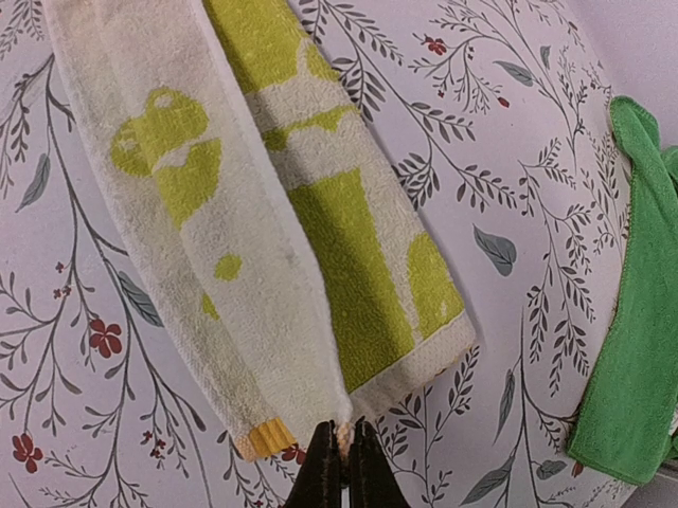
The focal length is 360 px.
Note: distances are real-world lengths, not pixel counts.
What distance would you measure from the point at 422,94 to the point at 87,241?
0.550ft

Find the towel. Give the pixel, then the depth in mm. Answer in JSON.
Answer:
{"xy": [265, 212], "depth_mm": 134}

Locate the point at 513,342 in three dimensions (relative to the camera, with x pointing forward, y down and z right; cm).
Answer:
(16.9, 4.7, 9.0)

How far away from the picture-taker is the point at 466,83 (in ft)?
0.58

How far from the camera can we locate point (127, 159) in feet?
0.41

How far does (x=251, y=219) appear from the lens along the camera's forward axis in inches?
5.22

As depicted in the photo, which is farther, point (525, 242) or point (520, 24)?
point (520, 24)

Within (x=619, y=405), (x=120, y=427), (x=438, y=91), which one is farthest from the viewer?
(x=619, y=405)

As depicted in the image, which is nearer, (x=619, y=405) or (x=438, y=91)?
(x=438, y=91)

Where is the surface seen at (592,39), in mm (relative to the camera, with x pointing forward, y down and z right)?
(230, -190, 226)

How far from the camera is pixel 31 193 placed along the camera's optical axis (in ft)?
0.37

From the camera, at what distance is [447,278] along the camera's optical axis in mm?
150

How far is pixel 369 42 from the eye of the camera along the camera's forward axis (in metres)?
0.16

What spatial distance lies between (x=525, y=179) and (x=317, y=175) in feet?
0.39

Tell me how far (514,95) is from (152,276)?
213 mm

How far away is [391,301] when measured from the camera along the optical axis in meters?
0.14

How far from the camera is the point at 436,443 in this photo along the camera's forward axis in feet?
0.50

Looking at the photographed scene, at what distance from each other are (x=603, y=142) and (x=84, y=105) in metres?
0.32
